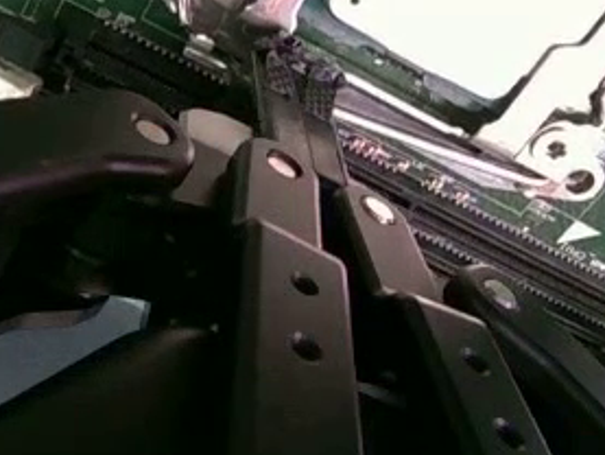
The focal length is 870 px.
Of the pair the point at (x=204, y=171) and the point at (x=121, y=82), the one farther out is the point at (x=121, y=82).
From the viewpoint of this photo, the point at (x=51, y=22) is 14 cm away.
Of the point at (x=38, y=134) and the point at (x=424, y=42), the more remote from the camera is the point at (x=424, y=42).
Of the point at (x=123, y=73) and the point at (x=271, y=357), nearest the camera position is the point at (x=271, y=357).
